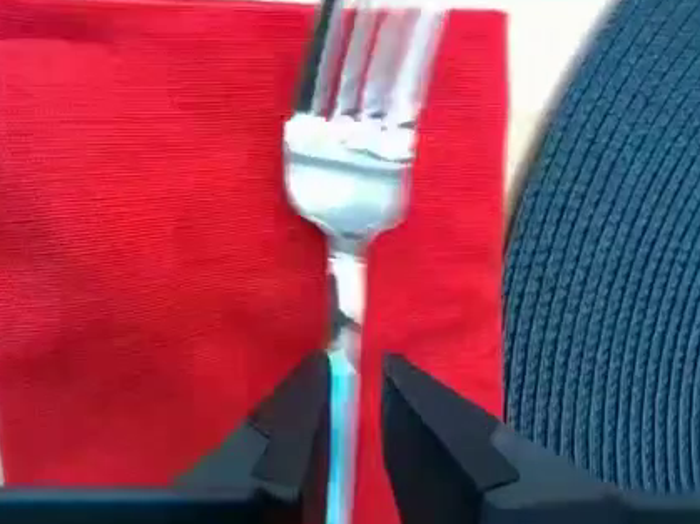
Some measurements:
Should the red cloth located at x=151, y=252 be moved right or left so that it lands in the horizontal middle of the photo?
Right.

Which direction, right or left, would a robot push the red cloth located at x=151, y=252 to get it to the fork located at x=351, y=125?
Right.

In the camera frame, which vertical direction should the end effector take to move toward the red cloth located at x=151, y=252: up or down?
Up.

If the gripper were moved 10 mm forward, would its fingertips pass beyond the fork located at x=351, y=125? Yes or no?
No.

